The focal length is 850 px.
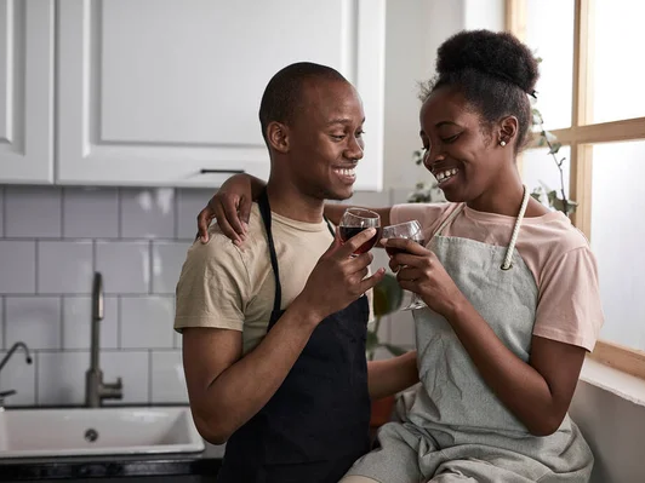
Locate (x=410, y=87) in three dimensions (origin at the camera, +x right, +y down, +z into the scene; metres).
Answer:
(0.28, -0.49, 2.72)

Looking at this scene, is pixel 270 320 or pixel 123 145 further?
pixel 123 145

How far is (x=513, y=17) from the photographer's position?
2422 millimetres

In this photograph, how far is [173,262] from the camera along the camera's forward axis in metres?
2.64

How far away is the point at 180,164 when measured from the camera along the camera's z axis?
2200 mm

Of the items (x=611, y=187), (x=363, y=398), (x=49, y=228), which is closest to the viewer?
(x=363, y=398)

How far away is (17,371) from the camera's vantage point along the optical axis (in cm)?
259

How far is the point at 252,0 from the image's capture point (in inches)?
87.4

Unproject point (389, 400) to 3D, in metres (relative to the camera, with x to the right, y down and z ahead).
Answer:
(0.19, 0.45, 2.42)

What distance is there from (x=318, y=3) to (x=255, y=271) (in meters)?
1.02

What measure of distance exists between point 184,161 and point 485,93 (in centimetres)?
92

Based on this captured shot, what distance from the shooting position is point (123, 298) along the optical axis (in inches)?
104

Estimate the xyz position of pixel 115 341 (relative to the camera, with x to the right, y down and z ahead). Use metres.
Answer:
(-0.64, 0.31, 2.64)

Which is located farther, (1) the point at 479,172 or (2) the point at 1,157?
(2) the point at 1,157

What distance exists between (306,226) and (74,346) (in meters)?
1.31

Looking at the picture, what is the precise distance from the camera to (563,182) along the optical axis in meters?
2.16

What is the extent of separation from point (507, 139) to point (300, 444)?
2.20ft

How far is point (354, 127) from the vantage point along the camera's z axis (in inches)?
60.4

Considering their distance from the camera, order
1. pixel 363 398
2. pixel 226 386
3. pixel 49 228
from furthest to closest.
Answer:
1. pixel 49 228
2. pixel 363 398
3. pixel 226 386

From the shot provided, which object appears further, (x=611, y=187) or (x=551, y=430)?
(x=611, y=187)

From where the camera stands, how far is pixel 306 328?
1.40 meters

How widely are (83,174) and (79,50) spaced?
12.3 inches

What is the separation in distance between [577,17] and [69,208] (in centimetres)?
155
